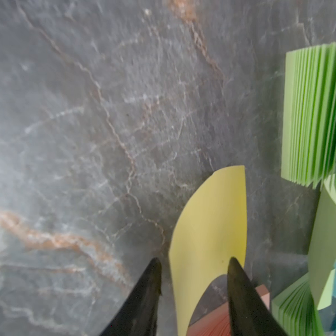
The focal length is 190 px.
Measured from the fingertips, the pale yellow-green page at pixel column 209, row 232 is 0.027 metres away.
